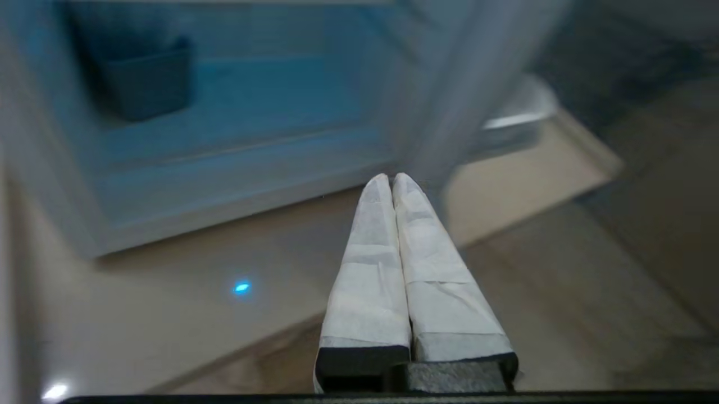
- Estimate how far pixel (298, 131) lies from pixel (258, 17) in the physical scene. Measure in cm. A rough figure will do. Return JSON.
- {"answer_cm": 16}
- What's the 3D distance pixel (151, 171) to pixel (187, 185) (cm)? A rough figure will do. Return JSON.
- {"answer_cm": 4}
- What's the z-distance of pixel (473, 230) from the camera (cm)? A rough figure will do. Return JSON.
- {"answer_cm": 53}
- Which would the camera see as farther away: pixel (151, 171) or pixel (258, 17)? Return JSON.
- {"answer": "pixel (258, 17)"}
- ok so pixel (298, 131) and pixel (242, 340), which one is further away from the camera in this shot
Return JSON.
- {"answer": "pixel (298, 131)"}
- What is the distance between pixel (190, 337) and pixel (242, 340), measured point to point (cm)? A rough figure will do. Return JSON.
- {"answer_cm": 5}
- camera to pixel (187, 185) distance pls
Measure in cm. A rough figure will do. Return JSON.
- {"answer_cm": 38}
